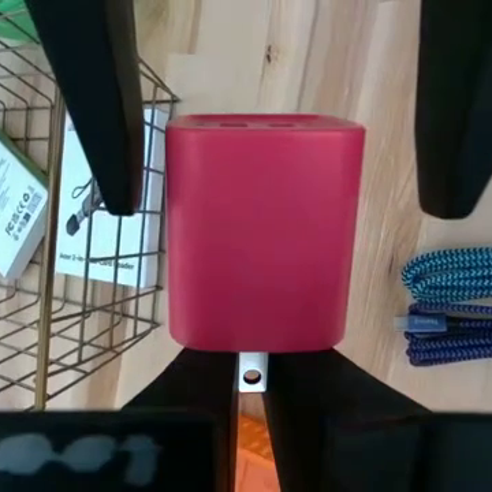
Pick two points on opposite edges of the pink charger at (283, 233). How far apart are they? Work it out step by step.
Actual size ≈ 3.1 cm
Endpoints: (168, 233), (354, 233)
Size in the image = 354 − 168 = 186 px
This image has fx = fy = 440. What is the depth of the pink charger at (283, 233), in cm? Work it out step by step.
Distance from the camera = focal length × actual size / size in the image = 440 × 3.1 / 186 = 7.3 cm
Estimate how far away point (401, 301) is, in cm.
23.7
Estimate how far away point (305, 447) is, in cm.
6.7
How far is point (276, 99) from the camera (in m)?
0.266
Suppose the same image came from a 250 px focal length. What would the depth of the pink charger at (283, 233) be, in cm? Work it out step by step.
Distance from the camera = focal length × actual size / size in the image = 250 × 3.1 / 186 = 4.2 cm
